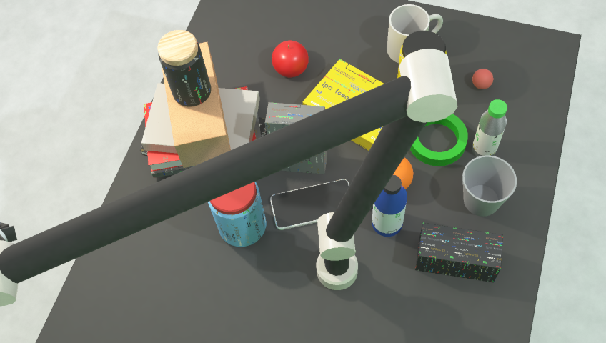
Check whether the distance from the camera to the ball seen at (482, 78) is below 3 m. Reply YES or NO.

YES

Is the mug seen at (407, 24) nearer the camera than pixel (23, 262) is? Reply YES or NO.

NO

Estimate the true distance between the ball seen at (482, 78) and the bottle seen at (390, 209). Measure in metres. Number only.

0.37

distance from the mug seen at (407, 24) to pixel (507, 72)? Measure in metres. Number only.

0.22

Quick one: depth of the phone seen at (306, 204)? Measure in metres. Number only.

1.32

